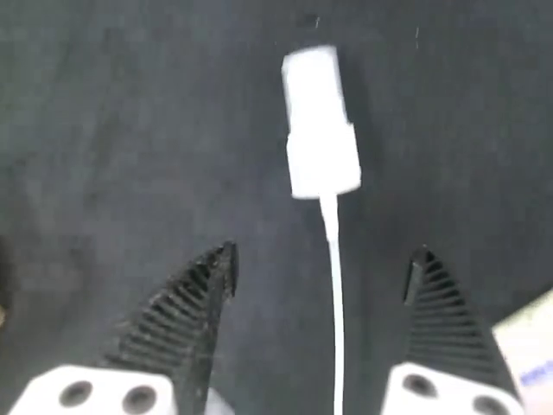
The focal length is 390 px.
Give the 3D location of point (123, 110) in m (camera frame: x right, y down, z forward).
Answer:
(-0.051, -0.032, 0.135)

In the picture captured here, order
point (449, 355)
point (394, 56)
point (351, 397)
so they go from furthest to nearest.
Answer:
point (351, 397)
point (394, 56)
point (449, 355)

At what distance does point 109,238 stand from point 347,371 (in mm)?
109

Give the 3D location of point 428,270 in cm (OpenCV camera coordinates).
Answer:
(4.4, 1.9, 11.1)

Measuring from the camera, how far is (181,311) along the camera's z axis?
100 millimetres

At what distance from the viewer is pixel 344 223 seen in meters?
0.143

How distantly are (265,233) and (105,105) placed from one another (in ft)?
0.235

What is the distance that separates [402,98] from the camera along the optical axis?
0.128m

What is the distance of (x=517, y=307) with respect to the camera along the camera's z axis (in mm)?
148

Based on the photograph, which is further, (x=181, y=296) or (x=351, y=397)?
(x=351, y=397)

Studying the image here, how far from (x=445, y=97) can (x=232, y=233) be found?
3.39 inches

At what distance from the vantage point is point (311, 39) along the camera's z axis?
12.5cm

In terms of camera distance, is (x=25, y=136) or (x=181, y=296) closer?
(x=181, y=296)

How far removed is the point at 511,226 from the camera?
0.139 m

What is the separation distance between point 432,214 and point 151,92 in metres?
0.106

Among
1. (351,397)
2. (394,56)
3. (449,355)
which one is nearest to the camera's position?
(449,355)

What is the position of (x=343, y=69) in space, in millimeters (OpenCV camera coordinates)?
(23, -43, 126)

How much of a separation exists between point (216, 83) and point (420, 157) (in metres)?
0.073

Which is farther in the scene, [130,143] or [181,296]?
[130,143]

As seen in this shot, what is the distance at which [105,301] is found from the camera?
0.159 m

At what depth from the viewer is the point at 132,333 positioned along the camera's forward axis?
0.301ft

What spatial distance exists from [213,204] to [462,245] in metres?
0.091

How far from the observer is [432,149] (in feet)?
0.434
